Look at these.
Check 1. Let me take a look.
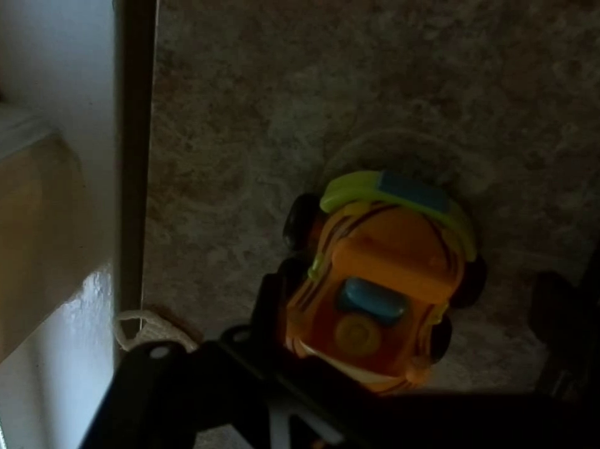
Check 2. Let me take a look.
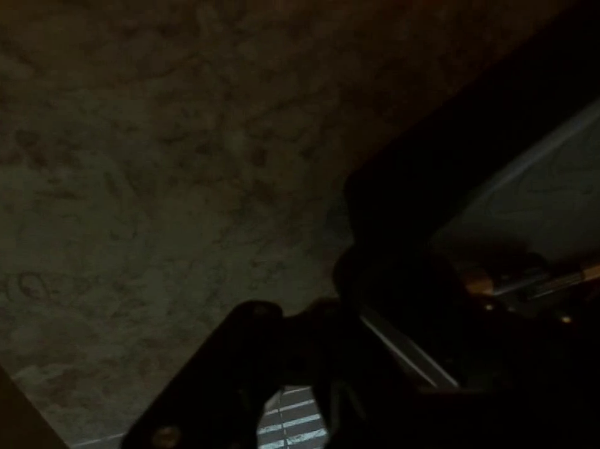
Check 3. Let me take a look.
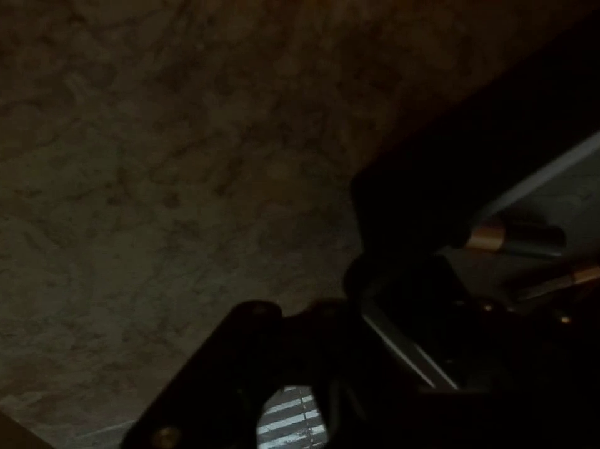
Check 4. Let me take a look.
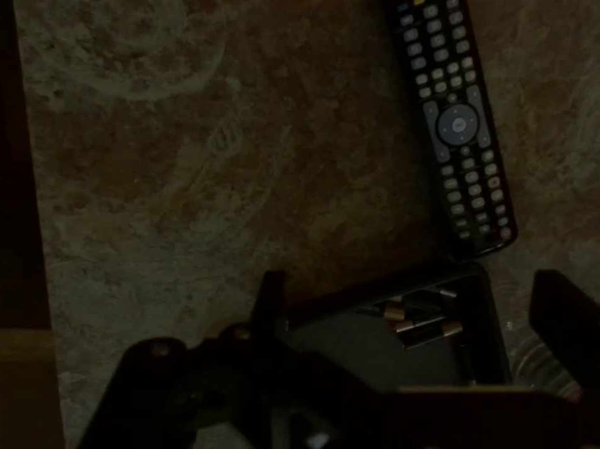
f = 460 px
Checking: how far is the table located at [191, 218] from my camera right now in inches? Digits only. 12.9
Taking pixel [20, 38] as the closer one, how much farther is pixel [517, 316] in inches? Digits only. 3.0
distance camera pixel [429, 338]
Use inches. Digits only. 13.6
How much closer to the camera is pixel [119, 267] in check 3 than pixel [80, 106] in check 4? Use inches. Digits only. 5.7
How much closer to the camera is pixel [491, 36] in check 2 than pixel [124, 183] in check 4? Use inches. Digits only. 7.4
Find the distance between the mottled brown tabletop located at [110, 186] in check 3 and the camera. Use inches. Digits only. 5.3
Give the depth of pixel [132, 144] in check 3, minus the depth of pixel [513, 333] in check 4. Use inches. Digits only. -9.4
